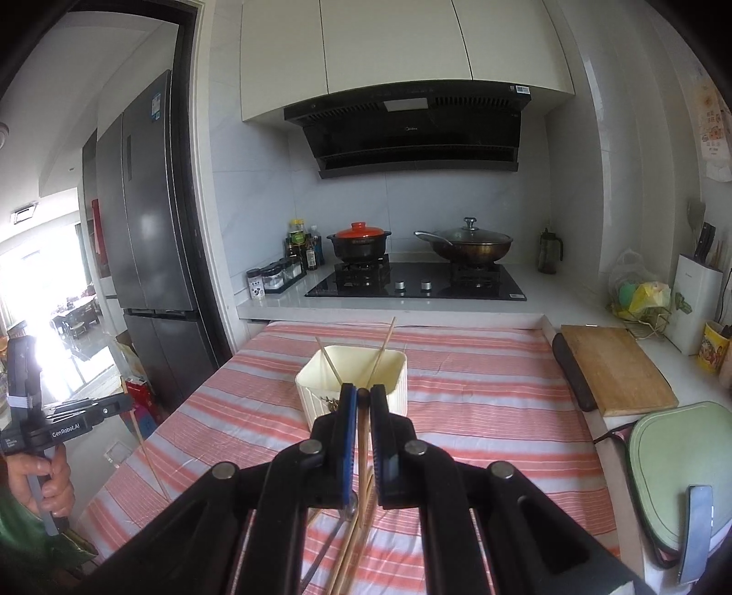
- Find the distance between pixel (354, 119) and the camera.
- About 91.9 centimetres.
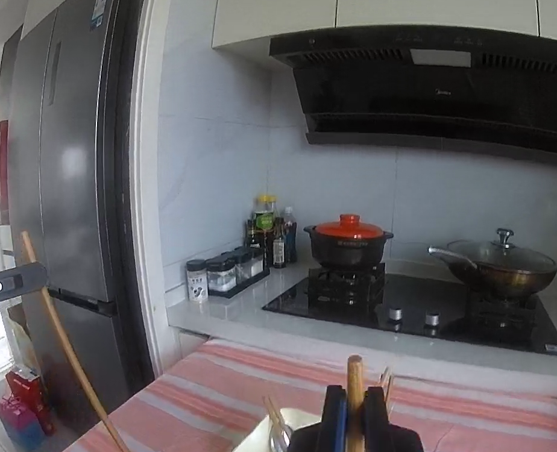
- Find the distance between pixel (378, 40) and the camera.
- About 81.7 centimetres.
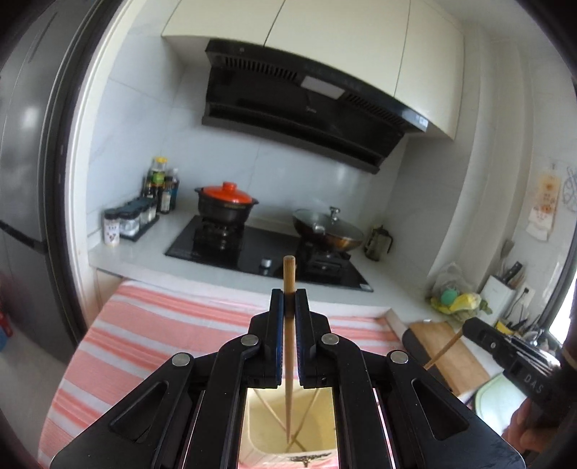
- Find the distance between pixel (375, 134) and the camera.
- About 87.6 centimetres.
